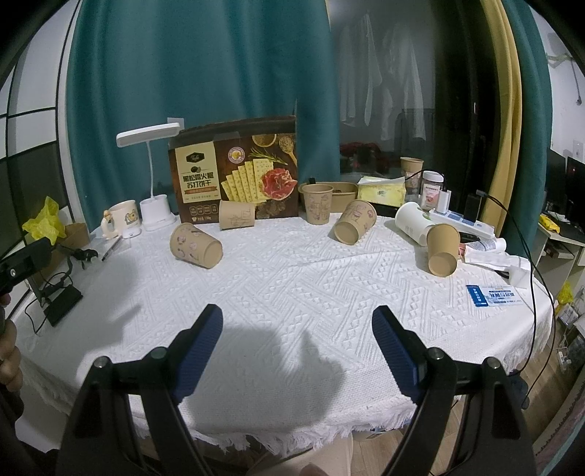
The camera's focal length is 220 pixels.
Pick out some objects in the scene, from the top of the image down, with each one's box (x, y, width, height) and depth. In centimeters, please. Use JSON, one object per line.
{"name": "cracker cardboard box", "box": [169, 116, 129, 108], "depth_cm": 50.1}
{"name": "white desk lamp", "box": [116, 123, 65, 108], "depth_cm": 56.6}
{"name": "brown paper cup", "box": [401, 157, 22, 32], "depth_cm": 56.4}
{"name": "plastic jar", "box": [420, 171, 24, 40], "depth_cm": 52.7}
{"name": "yellow tissue pack", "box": [357, 176, 49, 31], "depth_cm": 50.9}
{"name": "brown paper cup", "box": [302, 183, 31, 42], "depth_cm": 48.8}
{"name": "brown paper cup", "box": [334, 200, 43, 45], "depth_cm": 42.3}
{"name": "white ceramic mug", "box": [101, 200, 40, 39], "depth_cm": 50.8}
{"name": "brown paper cup", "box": [219, 201, 36, 29], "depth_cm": 49.6}
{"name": "white paper cup", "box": [395, 202, 39, 44], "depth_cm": 41.7}
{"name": "white power strip", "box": [429, 209, 66, 30], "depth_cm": 39.6}
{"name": "brown paper cup", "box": [170, 223, 53, 46], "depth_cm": 36.4}
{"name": "brown paper cup", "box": [427, 224, 33, 53], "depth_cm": 31.9}

